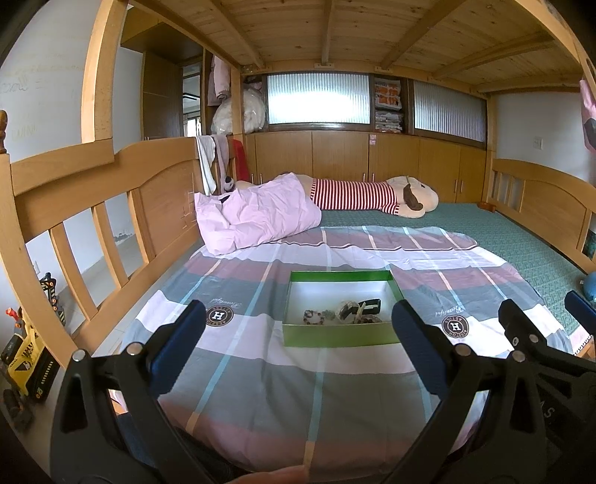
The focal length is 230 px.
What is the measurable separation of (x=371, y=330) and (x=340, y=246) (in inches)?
19.15

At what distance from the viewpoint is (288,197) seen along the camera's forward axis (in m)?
1.015

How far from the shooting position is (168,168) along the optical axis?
2.187 ft

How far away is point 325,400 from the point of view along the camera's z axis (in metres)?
0.326

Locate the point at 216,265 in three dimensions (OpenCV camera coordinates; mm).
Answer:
(-287, 103, 767)

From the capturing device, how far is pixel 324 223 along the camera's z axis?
1120 mm

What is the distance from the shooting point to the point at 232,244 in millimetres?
831

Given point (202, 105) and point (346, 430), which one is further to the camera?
point (202, 105)

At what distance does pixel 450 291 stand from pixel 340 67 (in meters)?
1.379

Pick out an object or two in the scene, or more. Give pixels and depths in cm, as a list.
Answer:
- pink pillow [257,216]: 91.0 cm
- striped plush toy [373,196]: 127.4 cm
- green box [337,337]: 43.0 cm

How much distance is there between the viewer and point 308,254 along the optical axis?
2.729 ft

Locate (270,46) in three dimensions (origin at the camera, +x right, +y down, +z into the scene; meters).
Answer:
(-0.148, -1.017, 0.907)

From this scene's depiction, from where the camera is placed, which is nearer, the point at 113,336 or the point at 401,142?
the point at 113,336

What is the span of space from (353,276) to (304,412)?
37.5 centimetres

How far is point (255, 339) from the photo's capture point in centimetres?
46.6

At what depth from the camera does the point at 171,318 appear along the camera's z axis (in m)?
0.512

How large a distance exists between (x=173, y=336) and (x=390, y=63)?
1523mm

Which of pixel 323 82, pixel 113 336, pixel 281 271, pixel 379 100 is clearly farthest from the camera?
pixel 379 100
